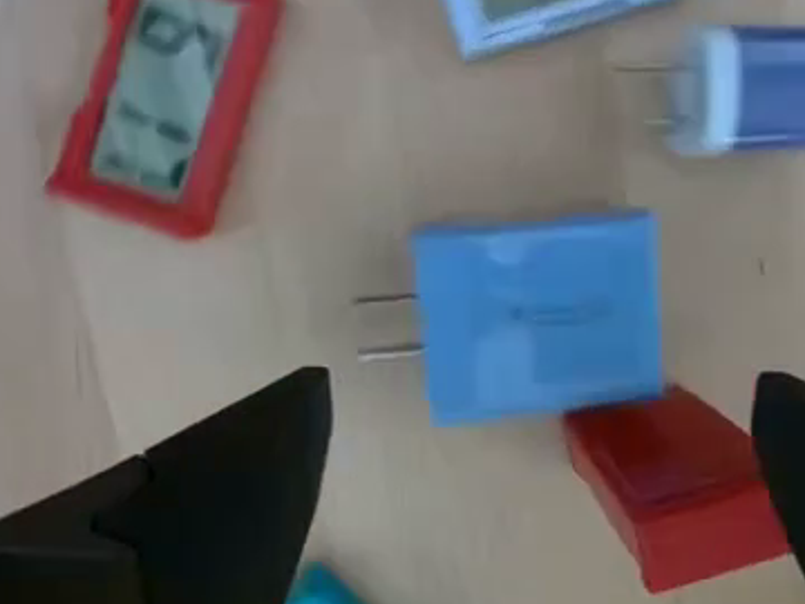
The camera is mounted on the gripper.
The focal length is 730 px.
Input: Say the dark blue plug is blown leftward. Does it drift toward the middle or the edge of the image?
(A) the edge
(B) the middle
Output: (B) the middle
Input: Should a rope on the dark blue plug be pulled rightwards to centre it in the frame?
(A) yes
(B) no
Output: (B) no
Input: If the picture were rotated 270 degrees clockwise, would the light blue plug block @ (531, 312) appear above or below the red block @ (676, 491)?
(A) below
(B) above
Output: (A) below
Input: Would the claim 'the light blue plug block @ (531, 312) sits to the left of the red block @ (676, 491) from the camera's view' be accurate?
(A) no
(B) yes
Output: (B) yes
